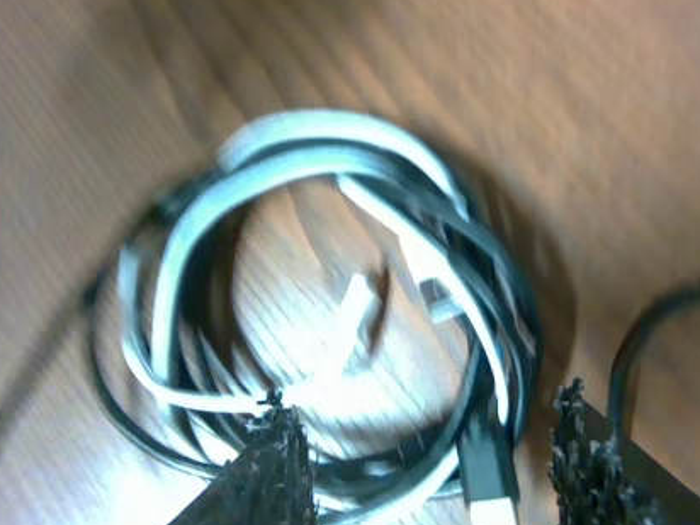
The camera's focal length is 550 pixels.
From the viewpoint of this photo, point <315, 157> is 18.7 centimeters away.
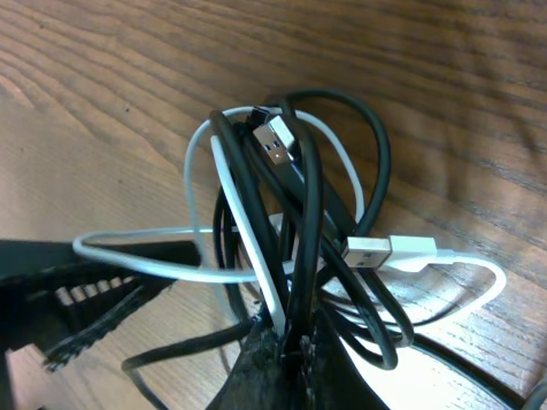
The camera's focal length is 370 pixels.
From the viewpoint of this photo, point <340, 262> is 11.2 centimeters away.
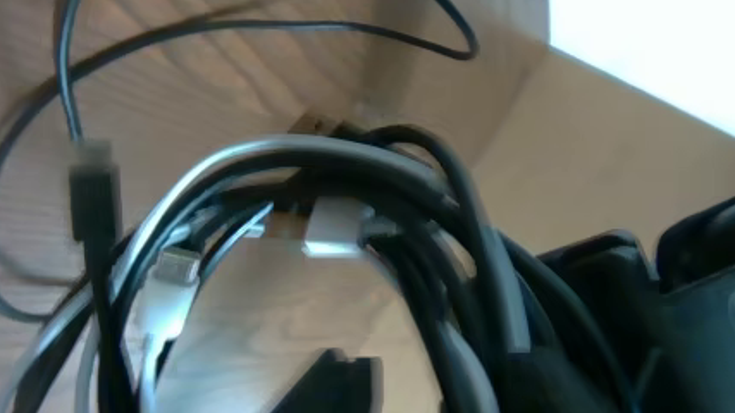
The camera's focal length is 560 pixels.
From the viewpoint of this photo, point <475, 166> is 98.1 centimeters away.
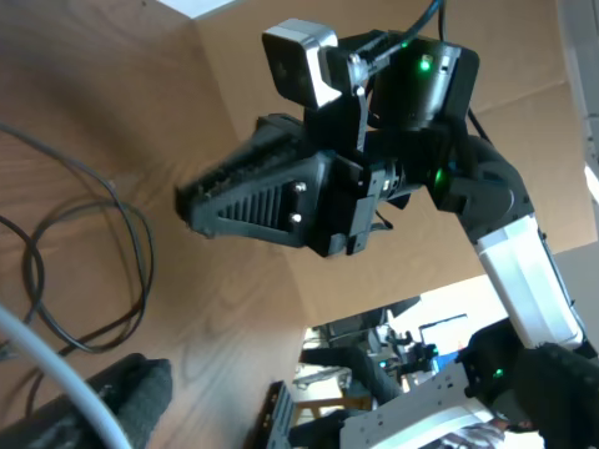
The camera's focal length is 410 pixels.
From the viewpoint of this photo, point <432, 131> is 29.4 centimeters away.
